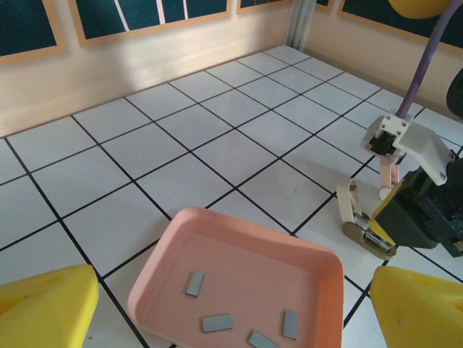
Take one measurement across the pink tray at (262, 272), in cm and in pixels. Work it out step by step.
Real span ≈ 18.4 cm
Edge pixels: (147, 262), (342, 323)
Span in the image = √((342 − 147)² + (323 − 262)²) = 204 px
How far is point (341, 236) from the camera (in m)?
0.36
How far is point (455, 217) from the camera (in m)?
0.24
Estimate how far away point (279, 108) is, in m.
0.56
